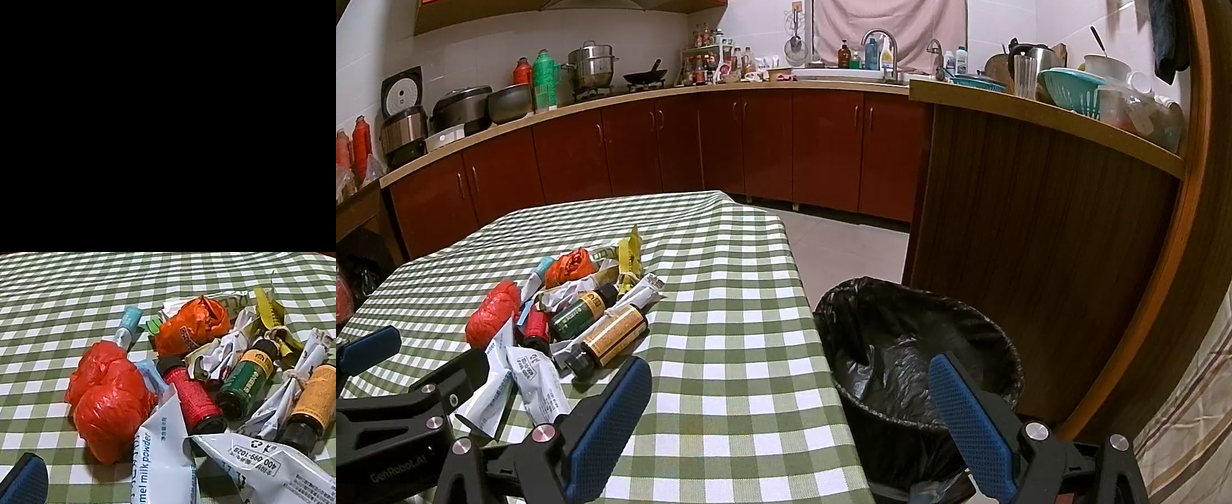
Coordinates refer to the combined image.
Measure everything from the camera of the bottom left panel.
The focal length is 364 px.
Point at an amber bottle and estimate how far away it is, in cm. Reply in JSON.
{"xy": [314, 401], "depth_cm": 21.0}
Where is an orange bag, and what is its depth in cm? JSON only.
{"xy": [190, 324], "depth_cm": 26.3}
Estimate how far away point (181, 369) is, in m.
0.24
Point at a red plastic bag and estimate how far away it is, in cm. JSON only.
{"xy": [107, 398], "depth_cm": 19.7}
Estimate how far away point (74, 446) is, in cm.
22.1
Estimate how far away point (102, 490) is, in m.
0.20
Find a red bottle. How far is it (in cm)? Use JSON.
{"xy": [190, 395], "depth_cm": 22.2}
